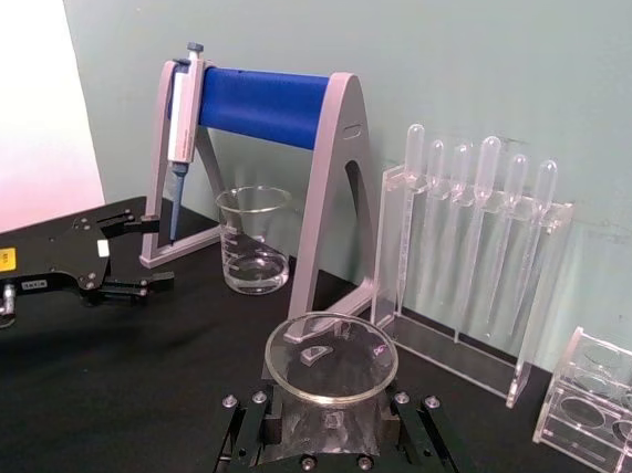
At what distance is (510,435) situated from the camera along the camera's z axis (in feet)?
1.203

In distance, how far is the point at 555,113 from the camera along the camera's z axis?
0.360 meters

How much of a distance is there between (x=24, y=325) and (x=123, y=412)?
0.203 m

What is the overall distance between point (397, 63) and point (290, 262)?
0.311 metres

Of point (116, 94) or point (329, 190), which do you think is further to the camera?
point (116, 94)

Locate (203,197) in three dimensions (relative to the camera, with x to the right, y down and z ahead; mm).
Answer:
(-201, -70, 770)

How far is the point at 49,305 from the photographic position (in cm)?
52.4

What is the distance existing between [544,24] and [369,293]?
0.324 meters

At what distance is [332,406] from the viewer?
5.35 inches

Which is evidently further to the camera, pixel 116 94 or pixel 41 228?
pixel 116 94

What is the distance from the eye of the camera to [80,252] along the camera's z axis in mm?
373

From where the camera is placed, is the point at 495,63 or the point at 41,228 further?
the point at 41,228

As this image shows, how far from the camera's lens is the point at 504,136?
0.394 meters

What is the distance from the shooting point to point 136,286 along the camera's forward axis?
0.371 m

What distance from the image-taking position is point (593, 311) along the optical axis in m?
0.391

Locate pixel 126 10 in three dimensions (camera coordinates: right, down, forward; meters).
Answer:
(-0.335, -0.402, 0.751)

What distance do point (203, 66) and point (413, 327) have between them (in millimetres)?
380

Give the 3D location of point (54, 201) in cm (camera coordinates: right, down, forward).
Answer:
(-62.2, -8.3, 101.8)

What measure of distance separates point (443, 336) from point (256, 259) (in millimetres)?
234

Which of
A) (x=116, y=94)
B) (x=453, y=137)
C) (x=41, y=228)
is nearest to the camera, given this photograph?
(x=453, y=137)

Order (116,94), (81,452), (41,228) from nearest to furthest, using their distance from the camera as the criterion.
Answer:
(81,452), (41,228), (116,94)

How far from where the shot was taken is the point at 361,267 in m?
0.568

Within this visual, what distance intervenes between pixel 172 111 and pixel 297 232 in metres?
0.237
